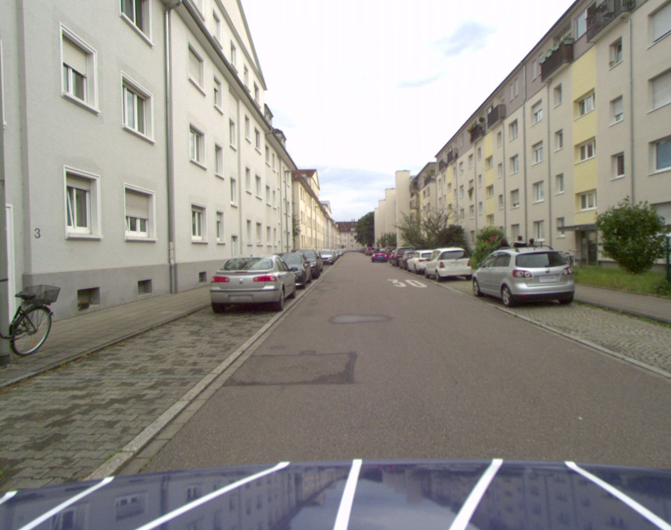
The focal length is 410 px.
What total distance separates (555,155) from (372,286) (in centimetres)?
1654

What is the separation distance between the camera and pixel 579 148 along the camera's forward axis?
23.1 metres

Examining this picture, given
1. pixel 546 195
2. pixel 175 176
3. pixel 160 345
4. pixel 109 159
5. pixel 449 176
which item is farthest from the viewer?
pixel 449 176

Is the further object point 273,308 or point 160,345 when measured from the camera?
point 273,308

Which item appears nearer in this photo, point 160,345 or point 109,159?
point 160,345

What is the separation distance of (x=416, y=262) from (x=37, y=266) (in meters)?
19.7

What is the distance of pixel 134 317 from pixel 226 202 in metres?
10.8

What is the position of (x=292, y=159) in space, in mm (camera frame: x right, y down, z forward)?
(-4051, -10090, 39583)

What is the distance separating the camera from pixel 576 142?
75.8 ft

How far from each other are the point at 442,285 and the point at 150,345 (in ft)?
44.3

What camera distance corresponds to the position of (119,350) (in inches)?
288

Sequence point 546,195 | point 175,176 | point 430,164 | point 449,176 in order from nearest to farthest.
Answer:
point 175,176 < point 546,195 < point 449,176 < point 430,164

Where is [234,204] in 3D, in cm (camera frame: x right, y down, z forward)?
(-539, -328, 2266)

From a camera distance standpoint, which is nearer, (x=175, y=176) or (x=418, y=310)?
(x=418, y=310)

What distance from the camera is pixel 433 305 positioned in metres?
11.9

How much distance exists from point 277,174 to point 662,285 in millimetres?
29126

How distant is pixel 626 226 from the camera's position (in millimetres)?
14023

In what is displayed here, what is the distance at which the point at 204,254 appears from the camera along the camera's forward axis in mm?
17160

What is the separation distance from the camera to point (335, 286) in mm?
18048

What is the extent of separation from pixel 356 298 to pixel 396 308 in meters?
2.82

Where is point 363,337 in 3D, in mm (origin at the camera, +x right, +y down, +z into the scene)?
(543, 1361, 7790)

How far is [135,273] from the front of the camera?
12.1 metres

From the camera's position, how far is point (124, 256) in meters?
11.7
